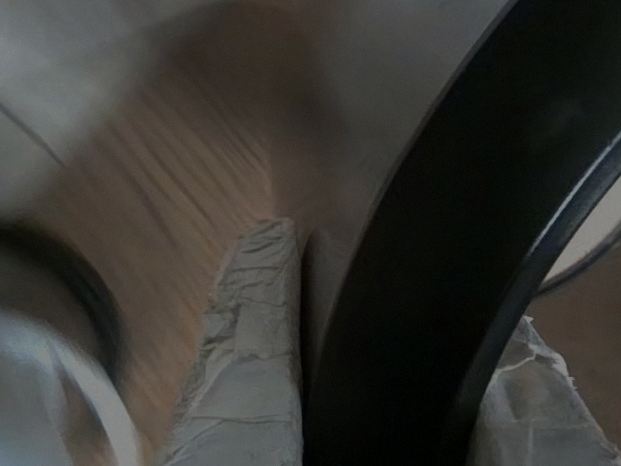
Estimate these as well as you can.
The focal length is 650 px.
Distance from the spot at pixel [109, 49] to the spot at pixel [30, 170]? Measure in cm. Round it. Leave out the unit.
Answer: 11
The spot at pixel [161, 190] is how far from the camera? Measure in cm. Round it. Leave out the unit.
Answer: 54
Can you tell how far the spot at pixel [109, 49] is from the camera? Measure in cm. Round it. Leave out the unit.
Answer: 52
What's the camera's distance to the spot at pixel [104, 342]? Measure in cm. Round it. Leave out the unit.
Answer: 55
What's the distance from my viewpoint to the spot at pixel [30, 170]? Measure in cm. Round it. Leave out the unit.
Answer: 52
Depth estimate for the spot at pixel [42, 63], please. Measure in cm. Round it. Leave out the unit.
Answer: 52
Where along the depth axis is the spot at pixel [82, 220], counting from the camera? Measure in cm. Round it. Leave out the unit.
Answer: 54
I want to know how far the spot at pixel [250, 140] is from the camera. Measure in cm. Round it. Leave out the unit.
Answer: 55
